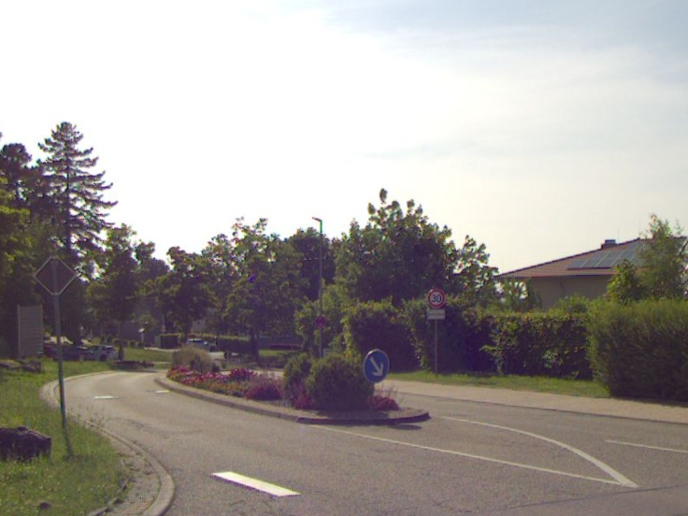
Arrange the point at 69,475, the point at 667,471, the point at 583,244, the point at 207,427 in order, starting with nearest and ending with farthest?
1. the point at 69,475
2. the point at 667,471
3. the point at 207,427
4. the point at 583,244

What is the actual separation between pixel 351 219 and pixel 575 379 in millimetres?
24066

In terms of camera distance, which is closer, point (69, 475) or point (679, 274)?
point (69, 475)

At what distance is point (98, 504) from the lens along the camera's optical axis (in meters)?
7.75

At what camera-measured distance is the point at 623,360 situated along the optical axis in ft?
71.0

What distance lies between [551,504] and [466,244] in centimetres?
3908

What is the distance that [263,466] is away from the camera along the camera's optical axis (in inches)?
405

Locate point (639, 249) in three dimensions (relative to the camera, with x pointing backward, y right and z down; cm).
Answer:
(-3268, 1013, -21)

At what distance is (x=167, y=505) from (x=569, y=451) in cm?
600

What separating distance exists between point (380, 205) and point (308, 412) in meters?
30.8

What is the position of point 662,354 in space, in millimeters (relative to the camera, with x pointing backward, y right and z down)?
(-20596, 6927, 2075)

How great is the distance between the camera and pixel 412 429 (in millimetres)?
14419

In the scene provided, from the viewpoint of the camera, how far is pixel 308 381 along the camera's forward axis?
1742 cm

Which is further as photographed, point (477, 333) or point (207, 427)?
point (477, 333)

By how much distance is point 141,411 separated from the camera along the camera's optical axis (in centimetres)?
1747

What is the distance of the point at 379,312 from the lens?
39945 millimetres

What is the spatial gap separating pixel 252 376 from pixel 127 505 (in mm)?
13298

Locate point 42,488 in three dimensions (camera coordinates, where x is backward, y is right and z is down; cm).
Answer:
(-802, -274, 200)

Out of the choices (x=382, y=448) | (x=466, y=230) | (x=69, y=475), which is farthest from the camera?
(x=466, y=230)

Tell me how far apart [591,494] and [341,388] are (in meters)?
8.78

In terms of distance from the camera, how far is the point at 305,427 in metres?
14.5

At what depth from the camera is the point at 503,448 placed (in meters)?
12.2

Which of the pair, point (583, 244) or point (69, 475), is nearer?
point (69, 475)
